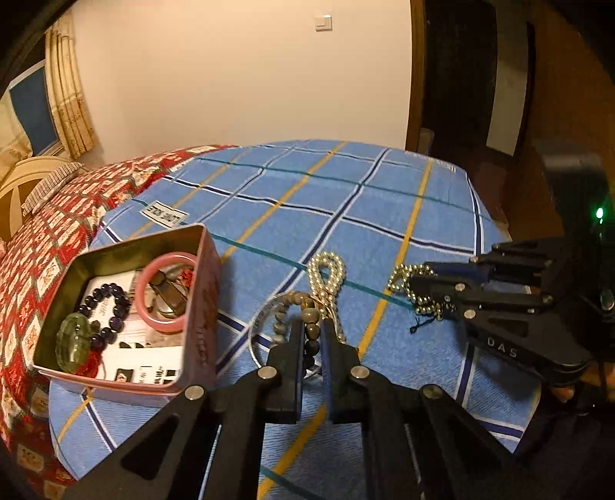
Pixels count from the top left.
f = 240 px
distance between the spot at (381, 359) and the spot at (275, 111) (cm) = 143
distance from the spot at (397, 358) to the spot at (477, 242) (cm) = 15
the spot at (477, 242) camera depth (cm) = 20
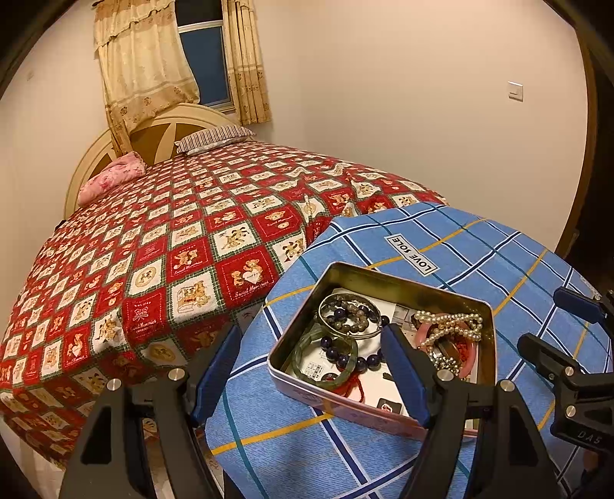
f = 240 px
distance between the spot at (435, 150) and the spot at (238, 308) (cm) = 146
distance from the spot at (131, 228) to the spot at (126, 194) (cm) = 67
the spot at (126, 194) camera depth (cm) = 98
